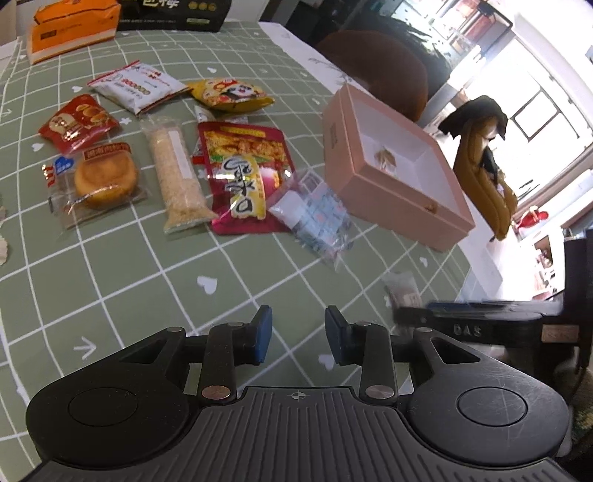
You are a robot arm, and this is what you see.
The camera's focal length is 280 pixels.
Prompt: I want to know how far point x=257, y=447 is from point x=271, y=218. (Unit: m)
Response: 0.207

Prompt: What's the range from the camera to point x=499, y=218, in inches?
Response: 58.6

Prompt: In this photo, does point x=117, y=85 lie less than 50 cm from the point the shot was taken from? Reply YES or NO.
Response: YES.

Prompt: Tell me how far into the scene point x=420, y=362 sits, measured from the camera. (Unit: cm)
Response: 7.8

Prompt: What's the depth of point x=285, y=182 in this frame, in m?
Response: 0.258

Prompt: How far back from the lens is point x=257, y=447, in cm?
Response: 4.3

